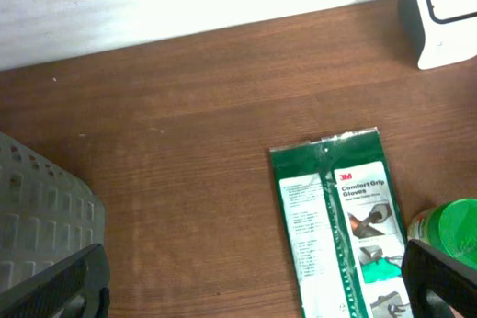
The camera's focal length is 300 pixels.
How far ahead, along the approach direction, is the grey basket at (x=34, y=211) from the gripper fingers, in metres?
0.139
By how much, and which way, is the teal packet at (x=333, y=181) off to the side of the gripper, in metres? Positive means right.
0.095
In the photo, does the green lid at (x=471, y=231) appear to the left of the hand?
Nope
Find the distance between the teal packet at (x=333, y=181) and the camera. Report lengths in metres.
0.372
Please report the left/right offset of the grey basket at (x=34, y=211) from the gripper. Report lengths in metres. Use signs: + is right.
-0.195
How far does the hand have to reach forward to get level with the green lid at (x=471, y=231), in metres?
0.142
